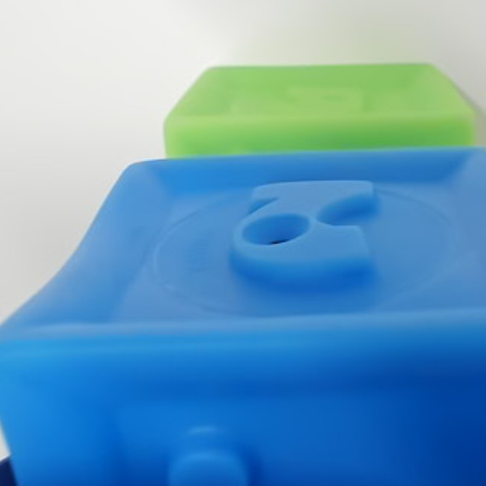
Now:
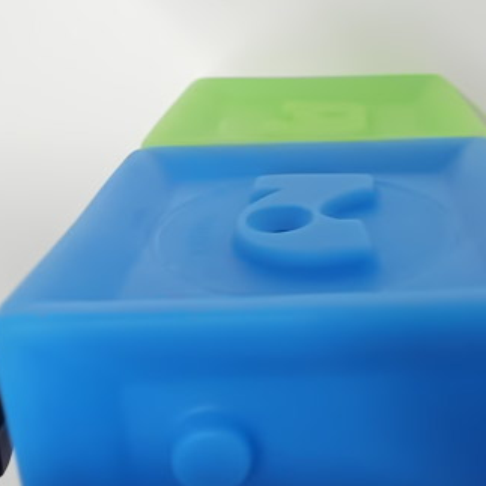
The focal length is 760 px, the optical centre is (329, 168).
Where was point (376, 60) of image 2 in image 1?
[374, 51]
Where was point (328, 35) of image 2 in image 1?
[330, 28]
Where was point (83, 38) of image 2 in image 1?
[107, 31]
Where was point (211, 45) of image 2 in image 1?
[223, 37]
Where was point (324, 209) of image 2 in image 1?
moved
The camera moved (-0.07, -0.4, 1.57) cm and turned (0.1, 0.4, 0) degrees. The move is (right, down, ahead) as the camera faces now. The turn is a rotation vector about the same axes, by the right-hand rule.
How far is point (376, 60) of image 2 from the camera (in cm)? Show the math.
Same point in image 1: (374, 51)
Lens distortion: small
Without the rotation = (374, 51) rotated by (-0.1, -0.4, 0) degrees = (369, 52)
Parallax in y = 52 - 60 = -8 px, too small to triangulate
Depth by eye ≈ 16.5 cm
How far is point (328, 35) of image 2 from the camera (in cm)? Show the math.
Same point in image 1: (330, 28)
Lens distortion: small
Without the rotation = (330, 28) rotated by (-0.1, -0.4, 0) degrees = (325, 29)
Parallax in y = 29 - 35 = -6 px, too small to triangulate
Depth by eye ≈ 16.4 cm
